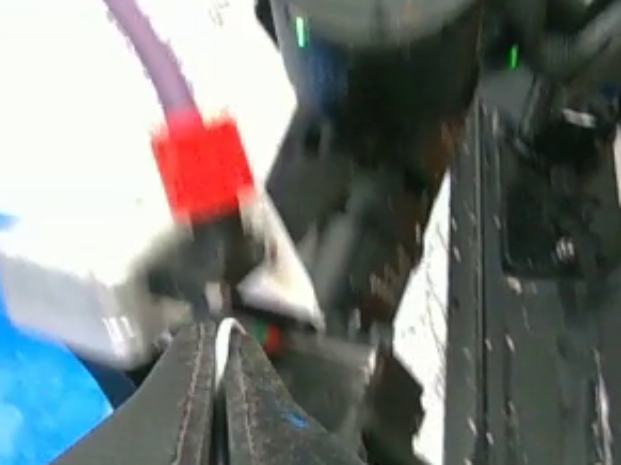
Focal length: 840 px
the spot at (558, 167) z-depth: 53.9 cm
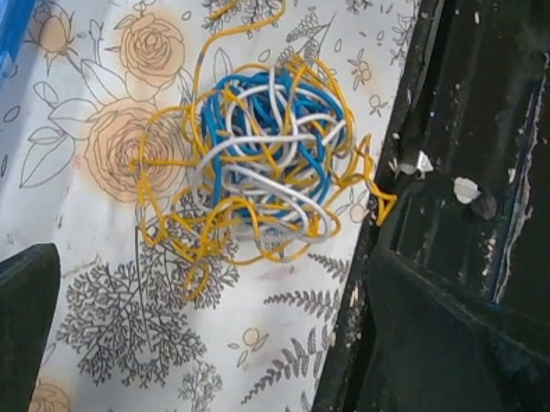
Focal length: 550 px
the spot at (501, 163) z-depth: 29.3 cm
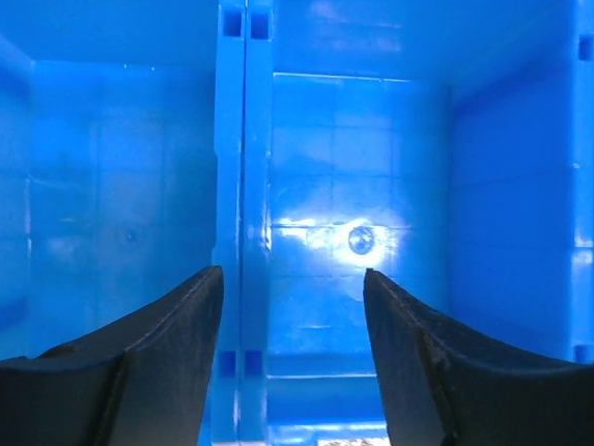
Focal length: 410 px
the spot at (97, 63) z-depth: 26.0 cm
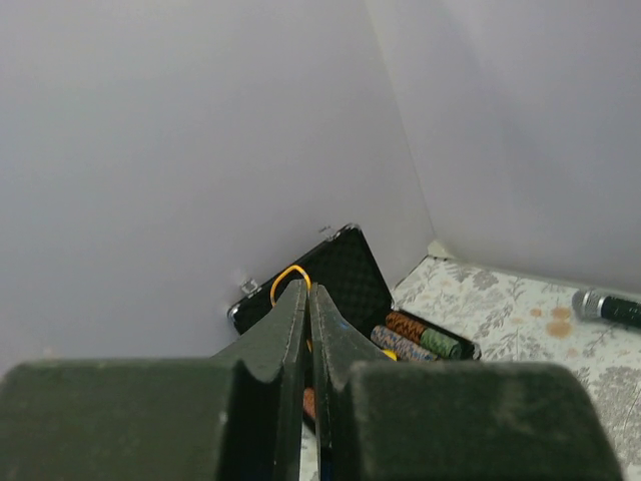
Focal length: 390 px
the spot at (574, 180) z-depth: 65.4 cm
